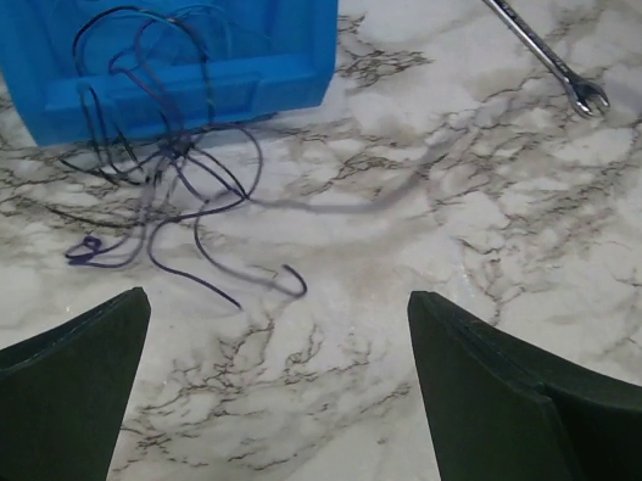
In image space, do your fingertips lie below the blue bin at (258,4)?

Yes.

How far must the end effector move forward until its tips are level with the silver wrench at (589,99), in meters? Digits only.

0.23

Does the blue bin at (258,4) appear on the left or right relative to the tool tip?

left

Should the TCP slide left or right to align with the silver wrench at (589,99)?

right

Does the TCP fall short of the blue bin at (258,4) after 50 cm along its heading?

No.

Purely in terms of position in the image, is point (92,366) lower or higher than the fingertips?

Lower.

